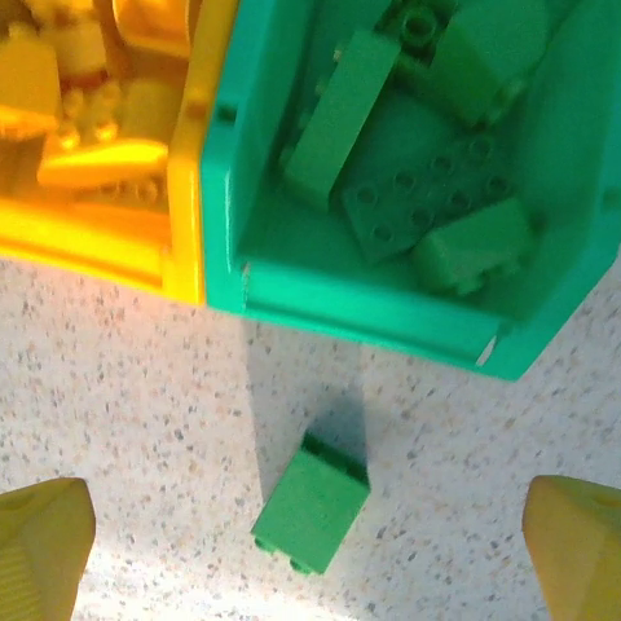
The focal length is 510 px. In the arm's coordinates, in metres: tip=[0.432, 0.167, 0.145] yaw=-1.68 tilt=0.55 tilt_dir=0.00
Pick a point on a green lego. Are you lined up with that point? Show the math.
Green lego: at (318, 497)
Where the gripper would land: (325, 419)
Offset right in the picture ≈ -0.001 m
Offset up in the picture ≈ -0.025 m
Picture right, in the arm's axes = (cos(yaw), sin(yaw)) = (cos(-1.68), sin(-1.68)) = (-0.109, -0.994)
Picture up, in the arm's axes = (-sin(yaw), cos(yaw)) = (0.994, -0.109)
Move = offset right × picture right + offset up × picture up = -0.001 × (-0.109, -0.994) + (-0.025) × (0.994, -0.109) = (-0.025, 0.004) m
New position = tip + move = (0.432, 0.167) + (-0.025, 0.004) = (0.407, 0.171) m
Length of the move = √((-0.025)² + 0.004²) = 0.025 m
Lined up (within 0.02 m)? 0.025 ≥ 0.02, so no
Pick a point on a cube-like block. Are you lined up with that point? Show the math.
Cube-like block: at (3, 96)
Where the gripper would land: (325, 419)
Offset right in the picture ≈ -0.107 m
Offset up in the picture ≈ 0.118 m
Picture right, in the arm's axes = (cos(yaw), sin(yaw)) = (cos(-1.68), sin(-1.68)) = (-0.109, -0.994)
Picture up, in the arm's axes = (-sin(yaw), cos(yaw)) = (0.994, -0.109)
Move = offset right × picture right + offset up × picture up = -0.107 × (-0.109, -0.994) + 0.118 × (0.994, -0.109) = (0.129, 0.093) m
New position = tip + move = (0.432, 0.167) + (0.129, 0.093) = (0.561, 0.260) m
Length of the move = √(0.129² + 0.093²) = 0.159 m
Lined up (within 0.02 m)? 0.159 ≥ 0.02, so no
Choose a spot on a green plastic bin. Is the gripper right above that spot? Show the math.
Green plastic bin: at (560, 148)
Where the gripper would land: (325, 419)
Offset right in the picture ≈ 0.082 m
Offset up in the picture ≈ 0.097 m
Picture right, in the arm's axes = (cos(yaw), sin(yaw)) = (cos(-1.68), sin(-1.68)) = (-0.109, -0.994)
Picture up, in the arm's axes = (-sin(yaw), cos(yaw)) = (0.994, -0.109)
Move = offset right × picture right + offset up × picture up = 0.082 × (-0.109, -0.994) + 0.097 × (0.994, -0.109) = (0.087, -0.092) m
New position = tip + move = (0.432, 0.167) + (0.087, -0.092) = (0.519, 0.075) m
Length of the move = √(0.087² + (-0.092)²) = 0.127 m
Lined up (within 0.02 m)? 0.127 ≥ 0.02, so no
